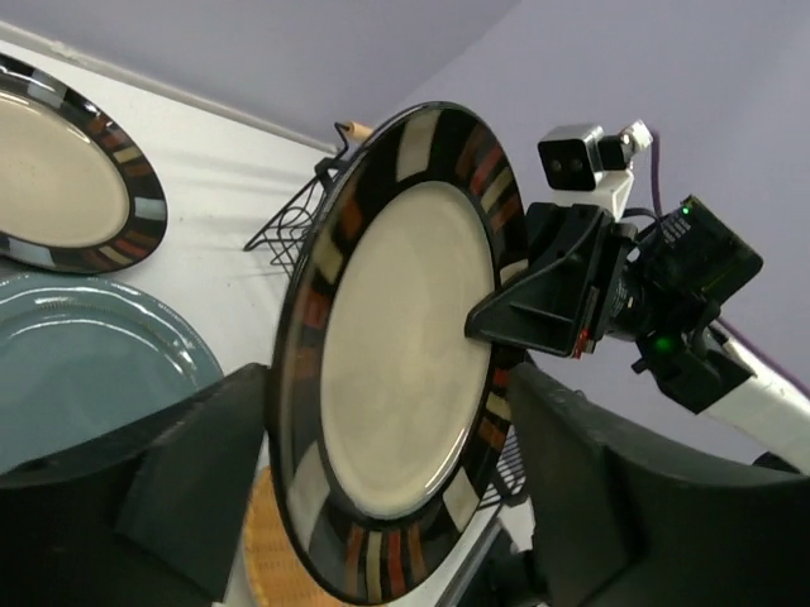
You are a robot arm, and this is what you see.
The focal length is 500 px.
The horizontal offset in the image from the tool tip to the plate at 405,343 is 0.5 cm to the right.
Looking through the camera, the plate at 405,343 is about 24.3 cm away.
